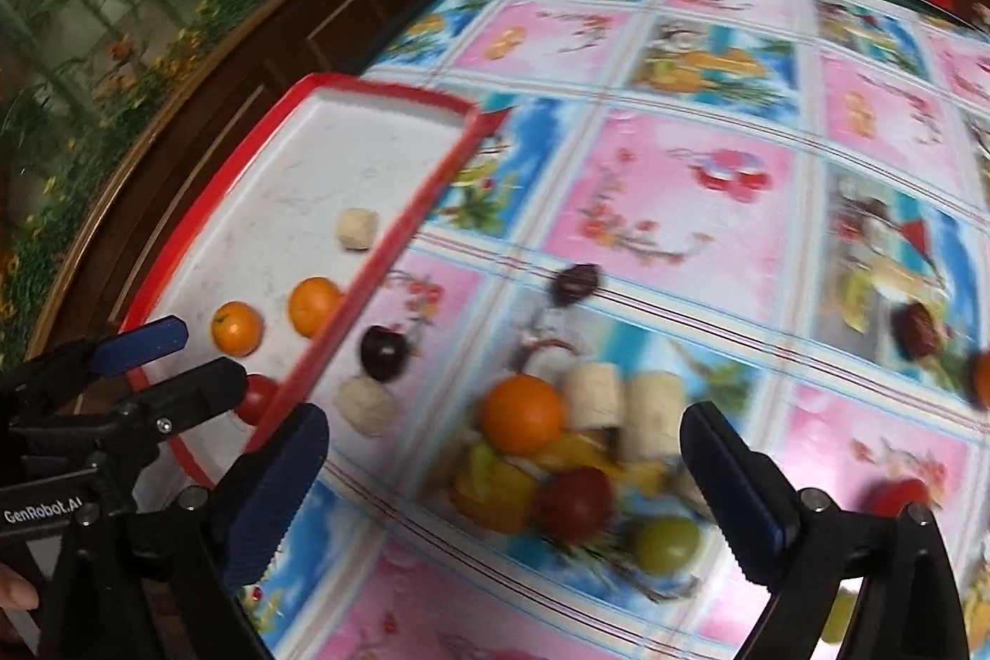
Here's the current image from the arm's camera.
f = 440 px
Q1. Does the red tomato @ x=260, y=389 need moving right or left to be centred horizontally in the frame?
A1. right

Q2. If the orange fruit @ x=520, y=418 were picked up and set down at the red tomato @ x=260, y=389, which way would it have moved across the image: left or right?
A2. left

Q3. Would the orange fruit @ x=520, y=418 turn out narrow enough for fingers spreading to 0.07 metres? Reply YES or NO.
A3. YES

